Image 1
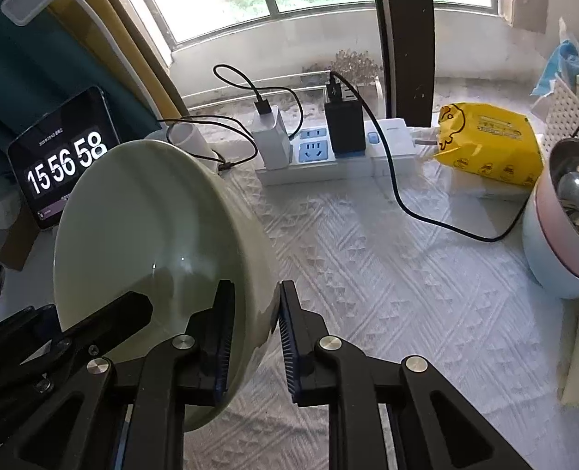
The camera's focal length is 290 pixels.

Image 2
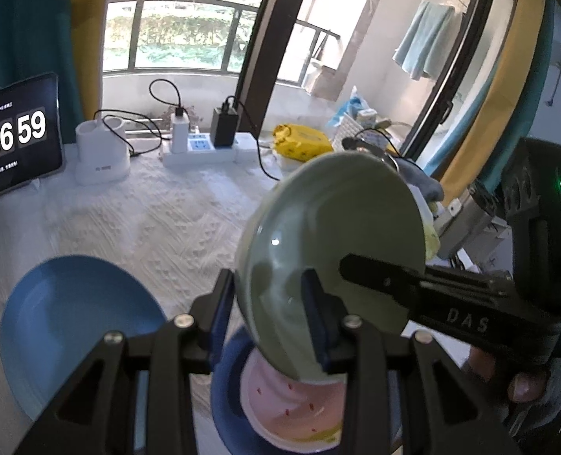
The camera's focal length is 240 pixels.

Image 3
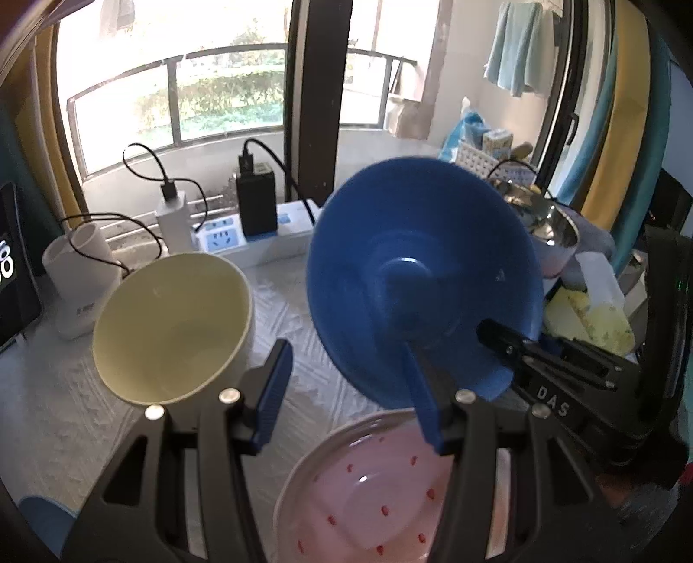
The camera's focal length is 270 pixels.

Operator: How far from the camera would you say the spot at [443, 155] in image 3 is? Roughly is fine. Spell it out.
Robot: fourteen inches
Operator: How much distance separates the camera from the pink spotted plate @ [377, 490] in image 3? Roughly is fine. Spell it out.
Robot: five inches
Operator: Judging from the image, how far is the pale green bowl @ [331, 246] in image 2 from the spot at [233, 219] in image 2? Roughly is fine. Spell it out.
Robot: eight inches
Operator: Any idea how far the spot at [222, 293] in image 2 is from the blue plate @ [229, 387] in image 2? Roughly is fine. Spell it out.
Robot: four inches
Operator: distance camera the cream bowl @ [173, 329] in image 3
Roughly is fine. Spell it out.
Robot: seven inches
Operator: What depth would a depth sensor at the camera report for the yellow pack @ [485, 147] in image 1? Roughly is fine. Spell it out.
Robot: nine inches
